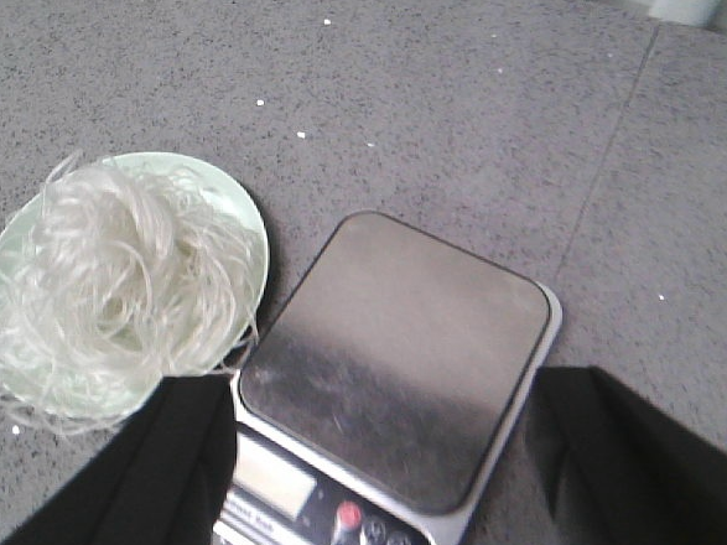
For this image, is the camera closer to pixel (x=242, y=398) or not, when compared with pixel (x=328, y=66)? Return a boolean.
true

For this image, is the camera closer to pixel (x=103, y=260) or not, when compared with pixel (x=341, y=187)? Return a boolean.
true

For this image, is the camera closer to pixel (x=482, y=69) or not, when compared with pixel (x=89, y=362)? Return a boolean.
false

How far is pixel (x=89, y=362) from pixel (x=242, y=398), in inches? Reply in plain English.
3.5 inches

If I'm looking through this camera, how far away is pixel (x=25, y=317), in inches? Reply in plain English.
It's roughly 13.9 inches from the lens.

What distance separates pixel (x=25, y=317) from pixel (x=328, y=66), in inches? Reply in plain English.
About 11.1 inches, straight-line.

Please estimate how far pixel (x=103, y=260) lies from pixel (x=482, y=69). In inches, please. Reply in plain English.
Around 12.3 inches.

